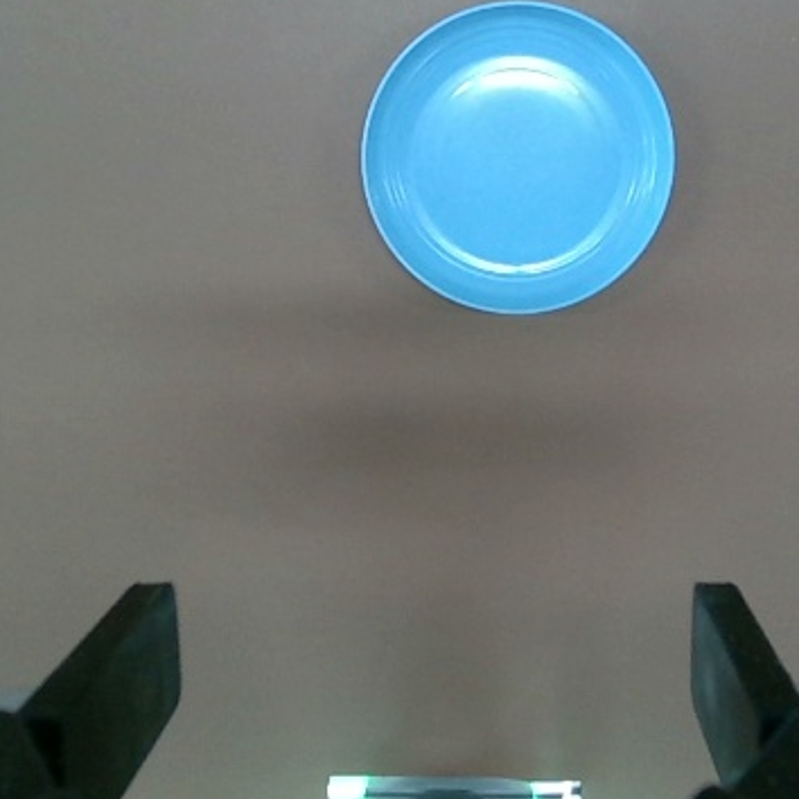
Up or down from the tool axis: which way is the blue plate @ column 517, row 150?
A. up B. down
A. up
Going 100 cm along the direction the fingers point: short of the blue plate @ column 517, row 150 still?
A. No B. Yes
A. No
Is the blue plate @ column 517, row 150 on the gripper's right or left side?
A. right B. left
A. right
